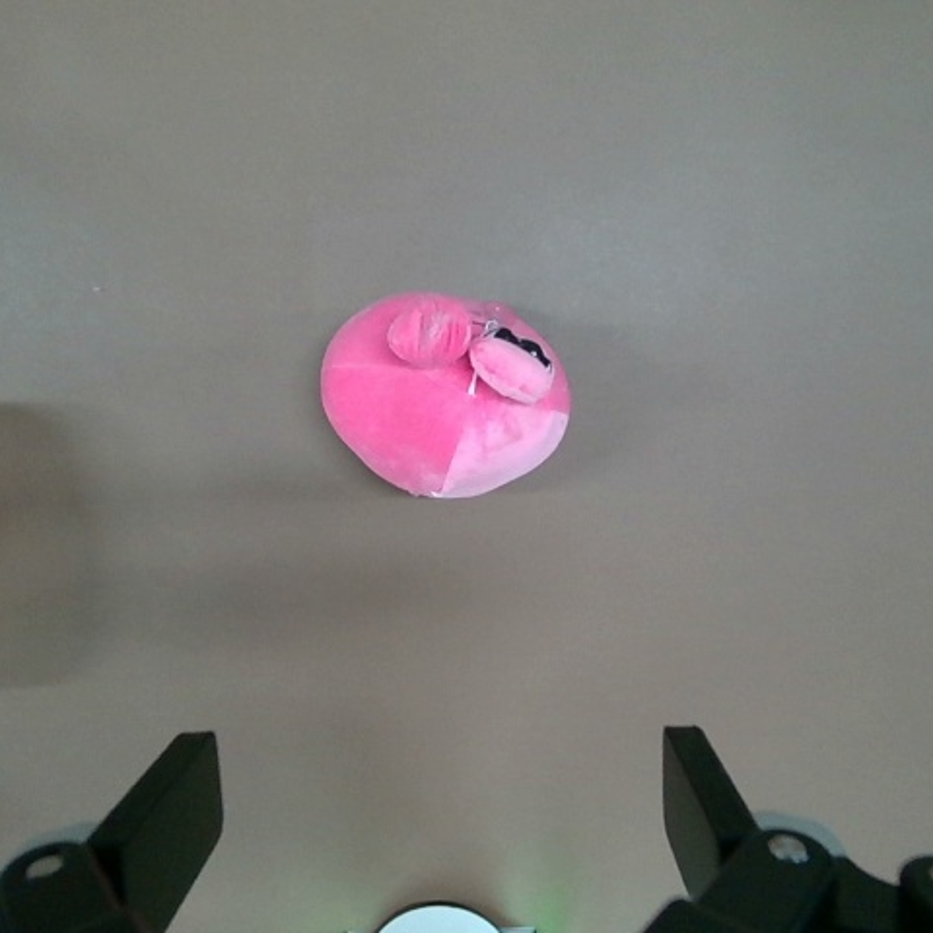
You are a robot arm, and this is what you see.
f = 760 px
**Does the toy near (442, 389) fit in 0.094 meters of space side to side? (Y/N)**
N

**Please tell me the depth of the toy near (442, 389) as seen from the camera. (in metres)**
0.495

